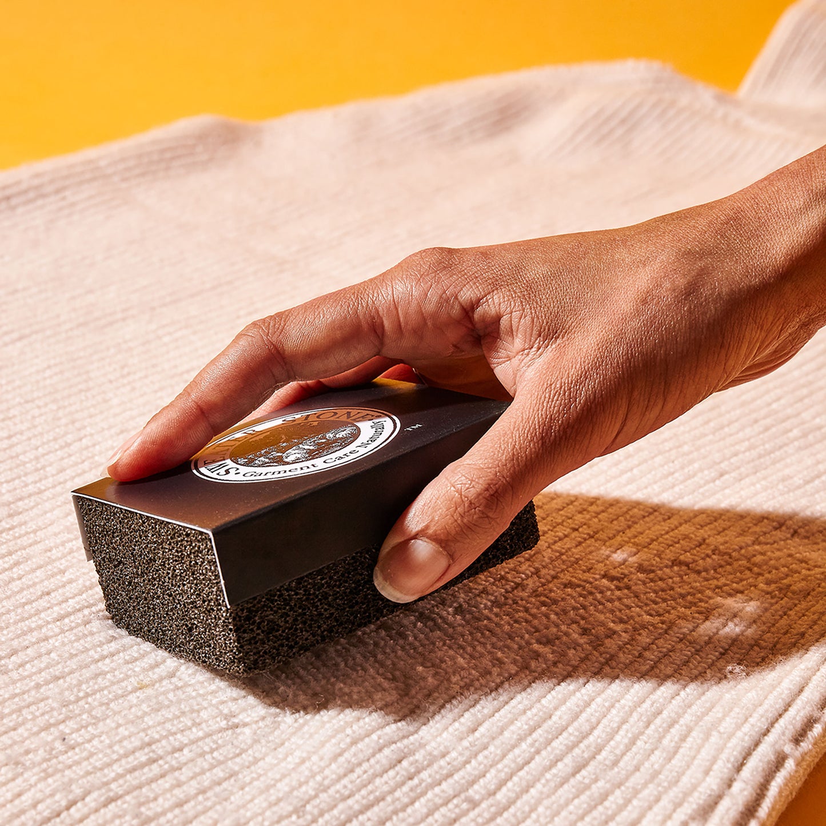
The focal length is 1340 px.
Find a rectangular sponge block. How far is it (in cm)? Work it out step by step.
Location: (278, 523)
Endpoints: (107, 602), (503, 410)
Size in pixels = √((503 - 107)² + (602 - 410)²) = 440 px
Real size ≈ 10.5 cm
Depth = focal length × real size / size in pixels = 1340 × 10.5 / 440 = 32.0 cm
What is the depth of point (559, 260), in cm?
34.8
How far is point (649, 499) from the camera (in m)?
0.421
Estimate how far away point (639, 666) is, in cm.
33.6
